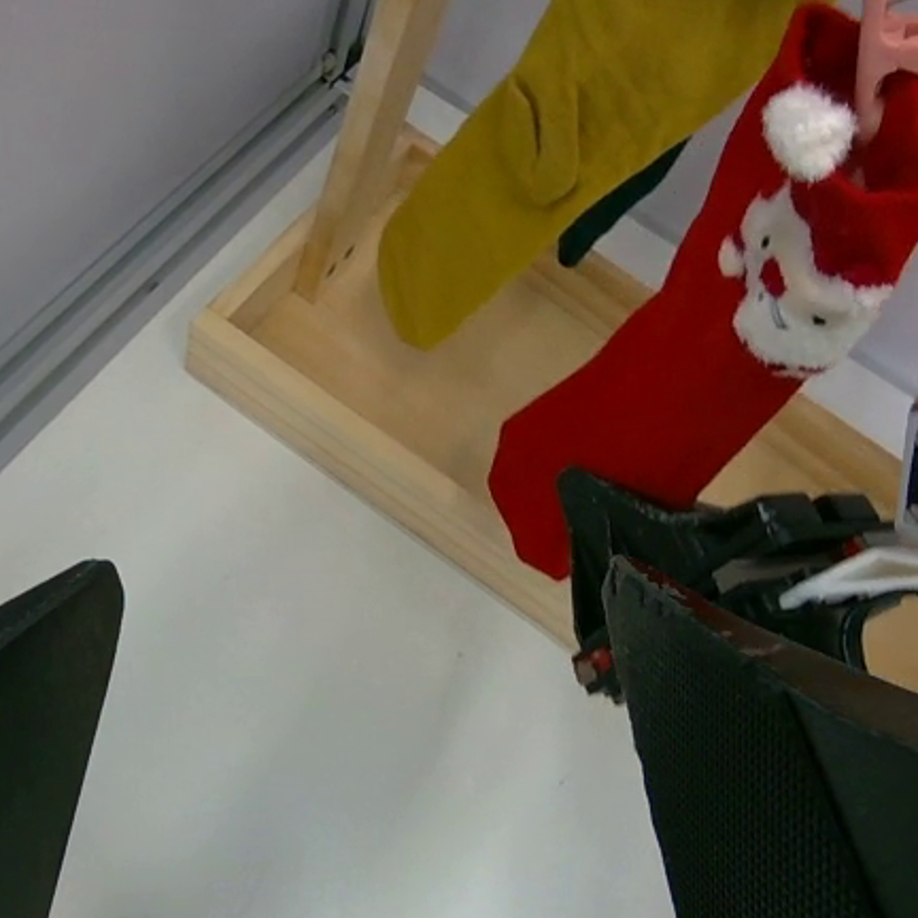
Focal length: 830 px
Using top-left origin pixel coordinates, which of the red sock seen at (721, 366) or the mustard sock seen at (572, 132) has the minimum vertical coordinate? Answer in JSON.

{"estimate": "the mustard sock"}

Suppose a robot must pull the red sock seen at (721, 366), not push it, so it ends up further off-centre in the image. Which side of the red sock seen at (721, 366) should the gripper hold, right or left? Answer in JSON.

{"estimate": "right"}

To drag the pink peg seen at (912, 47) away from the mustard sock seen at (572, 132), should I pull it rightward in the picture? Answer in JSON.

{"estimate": "yes"}

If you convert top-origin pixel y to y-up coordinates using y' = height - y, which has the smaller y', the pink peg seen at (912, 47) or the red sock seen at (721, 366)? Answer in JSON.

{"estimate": "the red sock"}

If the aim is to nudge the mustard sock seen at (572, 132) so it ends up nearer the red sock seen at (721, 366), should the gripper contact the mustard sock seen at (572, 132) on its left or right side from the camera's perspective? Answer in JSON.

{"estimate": "left"}

